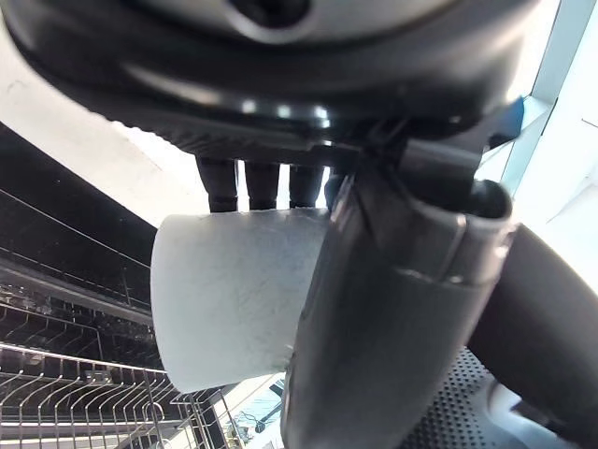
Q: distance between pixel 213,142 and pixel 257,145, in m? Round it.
0.01 metres

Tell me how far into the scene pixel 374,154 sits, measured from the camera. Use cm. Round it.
5 centimetres

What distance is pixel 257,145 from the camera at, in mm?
66 millimetres

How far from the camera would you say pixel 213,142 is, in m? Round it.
0.07 metres

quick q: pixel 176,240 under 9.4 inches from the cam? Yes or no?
yes

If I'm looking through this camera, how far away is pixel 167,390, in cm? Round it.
51 centimetres

